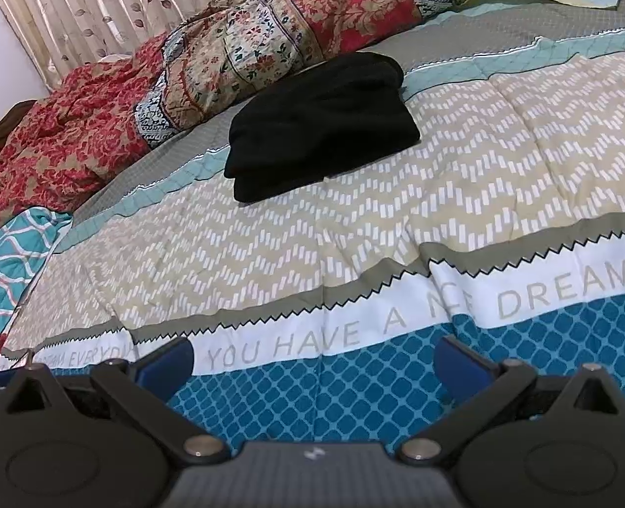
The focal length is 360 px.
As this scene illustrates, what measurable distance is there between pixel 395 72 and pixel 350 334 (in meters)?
0.305

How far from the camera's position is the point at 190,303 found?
327mm

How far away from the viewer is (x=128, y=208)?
603 millimetres

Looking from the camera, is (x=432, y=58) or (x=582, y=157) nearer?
(x=582, y=157)

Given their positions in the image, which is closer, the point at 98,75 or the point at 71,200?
the point at 71,200

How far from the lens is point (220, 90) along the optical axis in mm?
674

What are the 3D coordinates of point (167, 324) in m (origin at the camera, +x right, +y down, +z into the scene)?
(-0.135, 0.066, 0.323)

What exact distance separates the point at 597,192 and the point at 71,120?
4.055ft

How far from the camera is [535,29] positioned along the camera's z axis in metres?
0.413

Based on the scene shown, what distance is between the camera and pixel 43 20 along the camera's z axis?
0.983 metres

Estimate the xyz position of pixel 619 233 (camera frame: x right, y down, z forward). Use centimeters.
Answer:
(19.2, -1.2, 17.1)

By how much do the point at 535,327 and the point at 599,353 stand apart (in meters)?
0.041

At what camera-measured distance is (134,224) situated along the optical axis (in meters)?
0.543

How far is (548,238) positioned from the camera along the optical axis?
0.198m

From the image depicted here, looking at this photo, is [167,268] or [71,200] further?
[71,200]

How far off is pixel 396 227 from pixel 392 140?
0.371 feet

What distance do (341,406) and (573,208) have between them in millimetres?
196

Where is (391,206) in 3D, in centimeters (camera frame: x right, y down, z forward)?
(6.6, -3.9, 30.1)

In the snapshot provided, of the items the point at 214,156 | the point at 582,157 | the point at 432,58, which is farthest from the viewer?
the point at 214,156

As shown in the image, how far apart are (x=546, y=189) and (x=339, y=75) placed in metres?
0.276

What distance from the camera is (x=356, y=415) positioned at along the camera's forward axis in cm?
18.5

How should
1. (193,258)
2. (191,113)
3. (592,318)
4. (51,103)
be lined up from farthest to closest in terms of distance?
(51,103)
(191,113)
(193,258)
(592,318)

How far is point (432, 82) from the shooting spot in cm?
40.9
